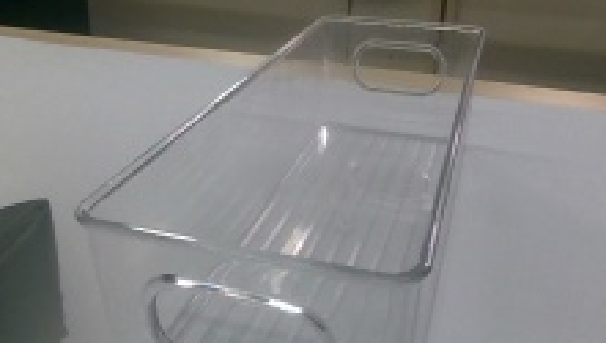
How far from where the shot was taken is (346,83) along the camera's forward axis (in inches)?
15.32

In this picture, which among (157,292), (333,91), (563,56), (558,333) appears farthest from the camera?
(563,56)

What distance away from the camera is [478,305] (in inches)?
9.68

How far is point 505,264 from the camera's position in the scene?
271mm

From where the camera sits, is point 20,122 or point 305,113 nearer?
point 305,113

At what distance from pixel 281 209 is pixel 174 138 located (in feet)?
0.35

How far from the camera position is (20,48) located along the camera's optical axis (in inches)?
22.50

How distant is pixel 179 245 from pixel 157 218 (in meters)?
0.06

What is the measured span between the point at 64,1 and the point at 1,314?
151.3 centimetres

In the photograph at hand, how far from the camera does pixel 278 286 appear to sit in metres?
0.15

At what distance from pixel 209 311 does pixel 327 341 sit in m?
0.04

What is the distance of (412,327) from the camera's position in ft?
0.49

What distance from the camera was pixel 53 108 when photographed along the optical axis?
43.4 centimetres

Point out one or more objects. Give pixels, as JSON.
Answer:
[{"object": "clear bin", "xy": [311, 212]}]

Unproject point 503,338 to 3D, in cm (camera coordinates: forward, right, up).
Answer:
(22.9, 7.7, -6.4)

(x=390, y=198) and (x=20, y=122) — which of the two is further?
(x=20, y=122)

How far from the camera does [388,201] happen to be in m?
0.32

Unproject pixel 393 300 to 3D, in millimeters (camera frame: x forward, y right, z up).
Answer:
(145, 22, -31)
